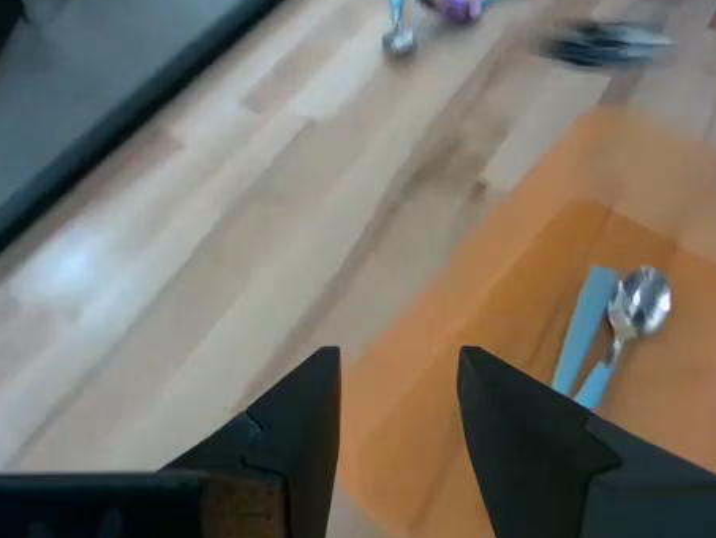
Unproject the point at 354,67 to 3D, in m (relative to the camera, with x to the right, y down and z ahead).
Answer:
(-0.003, -0.176, 0.450)

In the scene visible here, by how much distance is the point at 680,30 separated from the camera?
42.4cm

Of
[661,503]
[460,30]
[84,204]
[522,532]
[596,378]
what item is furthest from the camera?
[460,30]

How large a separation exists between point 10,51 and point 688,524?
2867mm

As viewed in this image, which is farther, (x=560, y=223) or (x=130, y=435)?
(x=560, y=223)

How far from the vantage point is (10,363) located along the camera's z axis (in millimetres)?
329

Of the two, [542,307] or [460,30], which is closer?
[542,307]

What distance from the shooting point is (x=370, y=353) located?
0.303 metres

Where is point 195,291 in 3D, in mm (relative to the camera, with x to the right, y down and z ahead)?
(-110, 15, 343)

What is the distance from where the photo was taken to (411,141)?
39.3cm

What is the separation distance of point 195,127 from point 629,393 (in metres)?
0.375

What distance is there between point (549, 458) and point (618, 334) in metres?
0.251

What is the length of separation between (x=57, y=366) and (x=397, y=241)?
0.235 metres

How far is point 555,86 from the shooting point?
406 mm

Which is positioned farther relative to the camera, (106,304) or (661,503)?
(106,304)

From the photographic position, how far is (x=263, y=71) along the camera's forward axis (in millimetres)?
461

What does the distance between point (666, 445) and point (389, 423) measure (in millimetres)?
140

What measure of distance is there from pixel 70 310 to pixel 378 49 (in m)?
0.330

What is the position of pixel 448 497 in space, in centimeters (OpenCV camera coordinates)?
(4.5, 11.5, 25.5)

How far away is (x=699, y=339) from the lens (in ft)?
0.929

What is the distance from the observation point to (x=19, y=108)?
200.2cm

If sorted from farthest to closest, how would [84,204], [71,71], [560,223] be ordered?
[71,71] > [84,204] > [560,223]

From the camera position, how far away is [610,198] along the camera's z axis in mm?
342
